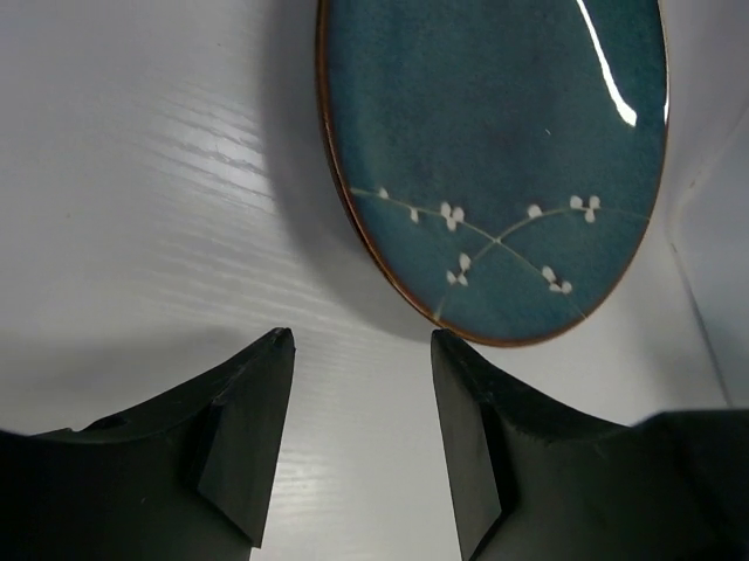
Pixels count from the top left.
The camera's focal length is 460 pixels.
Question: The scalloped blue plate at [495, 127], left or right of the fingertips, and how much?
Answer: 6.0 centimetres to the right

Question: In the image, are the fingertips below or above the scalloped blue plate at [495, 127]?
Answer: below

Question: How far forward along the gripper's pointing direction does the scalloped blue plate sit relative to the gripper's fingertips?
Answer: 10.7 centimetres

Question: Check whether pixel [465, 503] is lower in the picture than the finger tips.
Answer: yes

